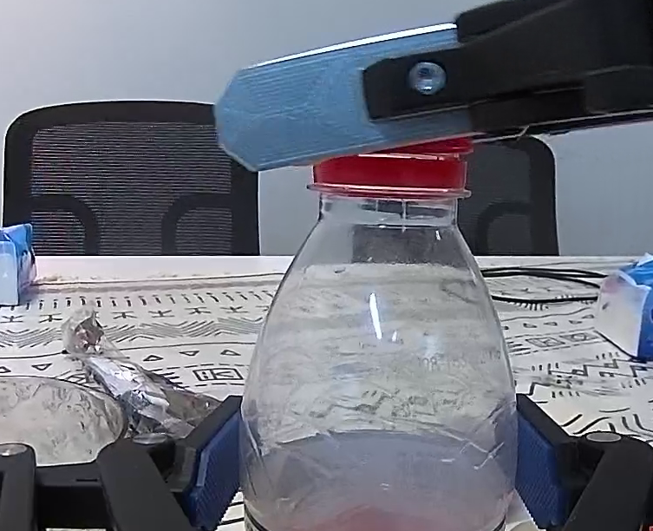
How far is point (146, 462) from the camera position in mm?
96

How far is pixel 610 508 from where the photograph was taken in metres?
0.075

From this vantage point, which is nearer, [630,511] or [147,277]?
[630,511]

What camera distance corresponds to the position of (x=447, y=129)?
102 mm

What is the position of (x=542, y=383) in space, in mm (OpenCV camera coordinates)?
(161, 89, 461)

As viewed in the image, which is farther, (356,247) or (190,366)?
(190,366)

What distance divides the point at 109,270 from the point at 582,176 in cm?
155.0

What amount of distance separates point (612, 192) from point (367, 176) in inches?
80.63

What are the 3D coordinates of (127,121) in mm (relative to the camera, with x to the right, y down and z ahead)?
(-346, -246, 1064)

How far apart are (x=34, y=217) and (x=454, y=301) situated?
3.404ft

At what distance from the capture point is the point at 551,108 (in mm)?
88

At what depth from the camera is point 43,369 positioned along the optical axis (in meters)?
0.457

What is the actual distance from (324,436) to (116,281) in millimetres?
716

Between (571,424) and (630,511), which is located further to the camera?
(571,424)

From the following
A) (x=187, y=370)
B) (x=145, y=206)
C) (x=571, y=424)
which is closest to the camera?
(x=571, y=424)

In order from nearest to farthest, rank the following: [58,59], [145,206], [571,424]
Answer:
1. [571,424]
2. [145,206]
3. [58,59]

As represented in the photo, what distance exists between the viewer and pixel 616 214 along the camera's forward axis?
1950 mm

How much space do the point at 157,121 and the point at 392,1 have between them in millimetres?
987

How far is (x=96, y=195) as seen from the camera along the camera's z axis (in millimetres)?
1052

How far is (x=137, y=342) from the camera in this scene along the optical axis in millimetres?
534

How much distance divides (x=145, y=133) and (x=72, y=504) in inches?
41.39

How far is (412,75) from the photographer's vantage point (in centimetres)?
9.9

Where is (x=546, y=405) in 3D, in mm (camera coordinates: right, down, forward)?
(149, 96, 417)
